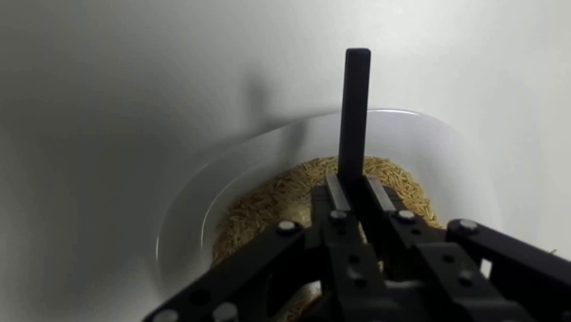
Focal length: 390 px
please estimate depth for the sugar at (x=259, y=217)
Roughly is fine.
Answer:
About 10 in.
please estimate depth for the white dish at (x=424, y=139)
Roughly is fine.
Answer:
About 10 in.
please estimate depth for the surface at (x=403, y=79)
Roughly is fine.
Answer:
About 10 in.
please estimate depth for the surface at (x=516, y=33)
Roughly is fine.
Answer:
About 10 in.
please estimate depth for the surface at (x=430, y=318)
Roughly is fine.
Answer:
About 3 in.
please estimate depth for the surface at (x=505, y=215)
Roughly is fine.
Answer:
About 11 in.
